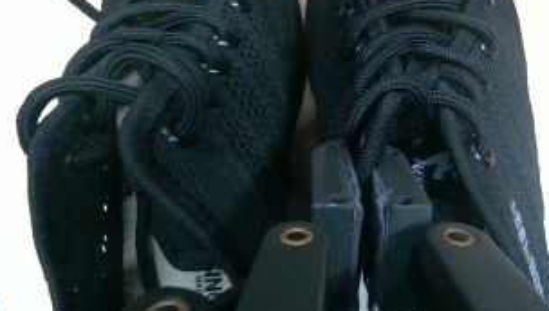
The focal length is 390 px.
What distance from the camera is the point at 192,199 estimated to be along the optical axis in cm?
12.7

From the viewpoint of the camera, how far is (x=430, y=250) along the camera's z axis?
0.225 ft

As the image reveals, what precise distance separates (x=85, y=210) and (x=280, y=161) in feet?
0.22

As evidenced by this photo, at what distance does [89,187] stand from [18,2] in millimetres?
178

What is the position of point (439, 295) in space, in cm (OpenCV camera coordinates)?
(2.8, 2.4, 6.3)

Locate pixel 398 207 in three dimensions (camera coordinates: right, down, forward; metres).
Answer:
(0.025, 0.010, 0.077)

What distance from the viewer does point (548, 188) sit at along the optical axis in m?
0.18

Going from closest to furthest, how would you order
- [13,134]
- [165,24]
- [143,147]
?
1. [143,147]
2. [165,24]
3. [13,134]

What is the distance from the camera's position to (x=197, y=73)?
12.5 cm

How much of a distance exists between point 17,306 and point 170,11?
169mm

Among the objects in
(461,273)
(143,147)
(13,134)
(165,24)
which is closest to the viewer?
(461,273)

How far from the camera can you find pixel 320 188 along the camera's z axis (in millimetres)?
85

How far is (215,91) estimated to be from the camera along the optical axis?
13.4 cm

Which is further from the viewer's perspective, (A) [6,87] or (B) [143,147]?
(A) [6,87]

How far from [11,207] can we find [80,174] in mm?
126

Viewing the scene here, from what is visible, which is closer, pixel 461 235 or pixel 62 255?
pixel 461 235

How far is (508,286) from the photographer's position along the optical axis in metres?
0.06

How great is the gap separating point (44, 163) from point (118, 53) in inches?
1.52

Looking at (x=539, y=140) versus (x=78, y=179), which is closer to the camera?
(x=78, y=179)

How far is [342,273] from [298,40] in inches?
4.79

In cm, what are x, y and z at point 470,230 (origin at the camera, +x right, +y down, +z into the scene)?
(3.8, 1.5, 7.2)

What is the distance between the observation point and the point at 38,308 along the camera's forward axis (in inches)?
8.11

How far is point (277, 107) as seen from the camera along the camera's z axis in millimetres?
150
